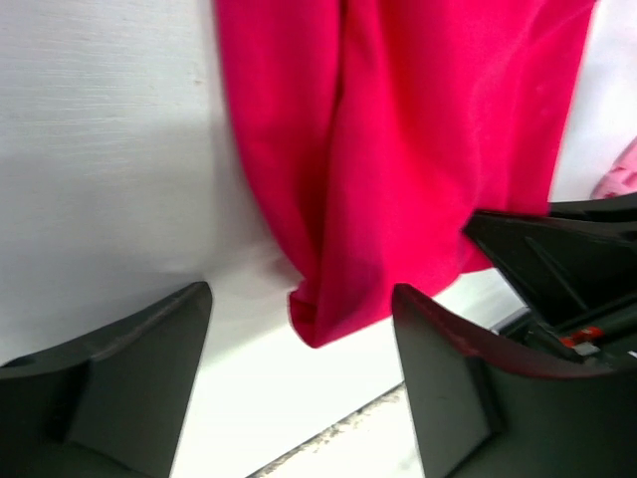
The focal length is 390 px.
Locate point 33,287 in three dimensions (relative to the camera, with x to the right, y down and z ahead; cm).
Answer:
(-8.0, 1.2, 10.9)

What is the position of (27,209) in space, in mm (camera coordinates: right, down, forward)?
(-74, -9, 99)

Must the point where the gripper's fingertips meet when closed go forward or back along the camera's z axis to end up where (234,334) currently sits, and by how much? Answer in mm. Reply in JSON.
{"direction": "forward", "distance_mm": 23}

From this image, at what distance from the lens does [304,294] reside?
0.520 feet

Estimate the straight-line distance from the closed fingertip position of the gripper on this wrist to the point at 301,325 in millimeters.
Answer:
18

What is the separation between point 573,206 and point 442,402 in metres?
0.17

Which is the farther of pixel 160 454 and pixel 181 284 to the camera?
pixel 181 284

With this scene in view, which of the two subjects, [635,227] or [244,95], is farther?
[635,227]

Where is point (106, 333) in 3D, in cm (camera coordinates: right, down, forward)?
(-5.1, 2.1, 9.4)

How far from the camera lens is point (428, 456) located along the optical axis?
0.11 metres

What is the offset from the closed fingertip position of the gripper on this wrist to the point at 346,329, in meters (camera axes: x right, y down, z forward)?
(0.019, 0.017, 0.009)

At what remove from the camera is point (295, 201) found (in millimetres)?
139

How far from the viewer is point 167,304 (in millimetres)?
118

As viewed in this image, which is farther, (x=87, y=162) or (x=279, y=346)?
(x=279, y=346)

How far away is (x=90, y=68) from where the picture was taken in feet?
0.30

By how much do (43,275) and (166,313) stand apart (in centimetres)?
3.6

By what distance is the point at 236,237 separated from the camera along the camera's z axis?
14.6cm

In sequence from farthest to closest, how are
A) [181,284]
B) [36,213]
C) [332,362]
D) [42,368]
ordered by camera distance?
[332,362] > [181,284] > [36,213] > [42,368]

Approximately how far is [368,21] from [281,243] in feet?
0.26

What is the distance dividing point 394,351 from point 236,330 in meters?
0.16

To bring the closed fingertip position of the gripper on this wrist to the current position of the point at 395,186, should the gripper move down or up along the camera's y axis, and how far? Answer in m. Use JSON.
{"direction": "up", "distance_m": 0.040}

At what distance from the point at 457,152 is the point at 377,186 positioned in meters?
0.05

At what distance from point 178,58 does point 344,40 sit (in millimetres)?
50

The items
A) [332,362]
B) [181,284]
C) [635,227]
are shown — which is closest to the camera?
[181,284]

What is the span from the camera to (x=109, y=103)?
0.10 metres

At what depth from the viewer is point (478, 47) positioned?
14.3 cm

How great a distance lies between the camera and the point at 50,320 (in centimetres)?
11.7
